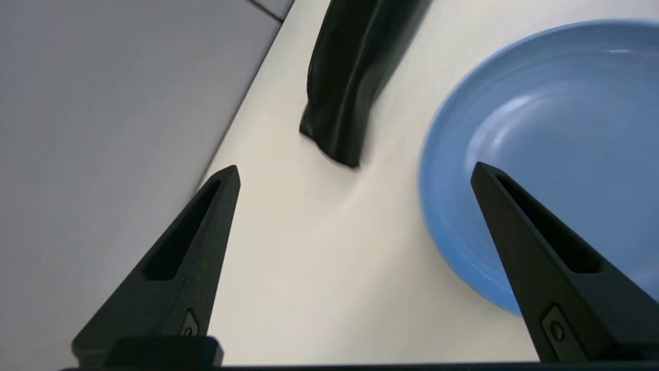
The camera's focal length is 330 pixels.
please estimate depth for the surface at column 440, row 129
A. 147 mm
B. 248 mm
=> B
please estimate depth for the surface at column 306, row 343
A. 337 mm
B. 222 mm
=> A
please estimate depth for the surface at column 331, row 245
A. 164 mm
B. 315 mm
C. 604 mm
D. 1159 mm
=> B
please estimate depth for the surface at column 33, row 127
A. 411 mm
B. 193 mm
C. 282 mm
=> B
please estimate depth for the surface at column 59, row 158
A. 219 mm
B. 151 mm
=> A
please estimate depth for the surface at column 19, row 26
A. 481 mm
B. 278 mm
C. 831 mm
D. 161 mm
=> D
